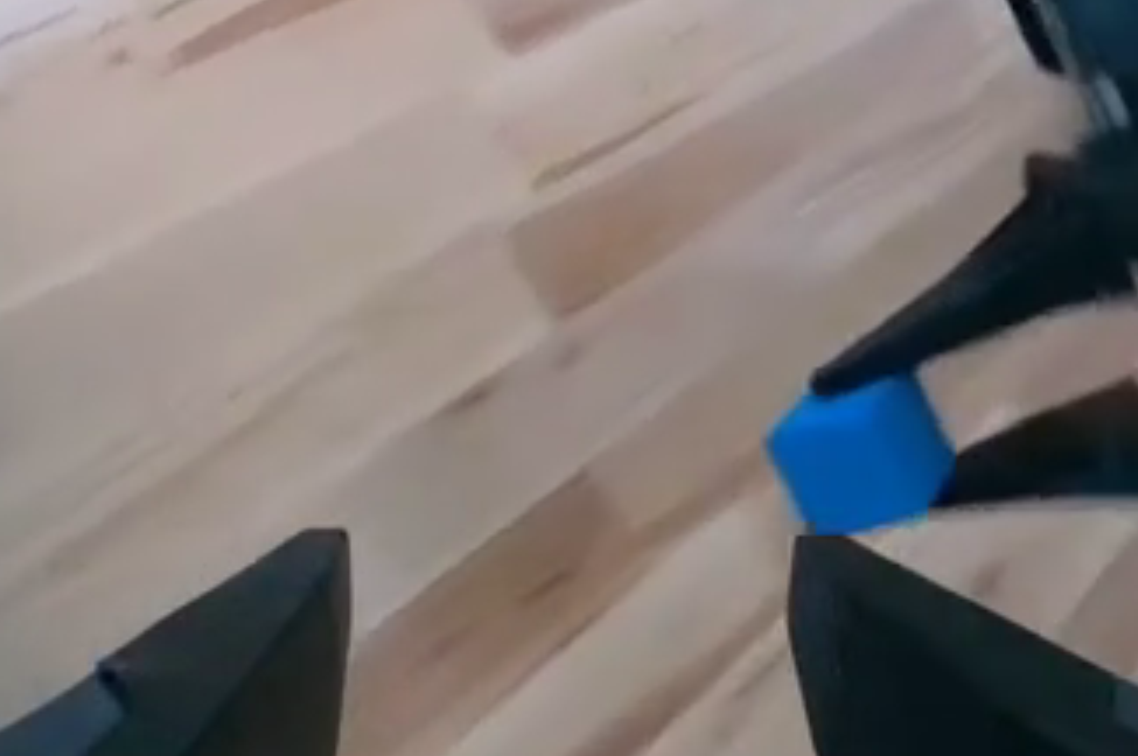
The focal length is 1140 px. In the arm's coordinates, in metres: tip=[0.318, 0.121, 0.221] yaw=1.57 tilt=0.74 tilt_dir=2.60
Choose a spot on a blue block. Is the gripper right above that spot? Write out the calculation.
Blue block: pixel (856, 446)
Where the gripper would land: (163, 667)
Error right in the image ≈ 0.140 m
Error up in the image ≈ 0.050 m
Image right, in the arm's axes = (cos(yaw), sin(yaw)) = (cos(1.57), sin(1.57)) = (0.001, 1.000)
Image up, in the arm's axes = (-sin(yaw), cos(yaw)) = (-1.000, 0.001)
Move = error right · image right + error up · image up = 0.140 · (0.001, 1.000) + 0.050 · (-1.000, 0.001) = (-0.050, 0.140) m
New position = tip + move = (0.318, 0.121) + (-0.050, 0.140) = (0.268, 0.261) m
Distance to move = √((-0.050)² + 0.140²) = 0.149 m
Lined up (within 0.02 m)? 0.149 ≥ 0.02, so no
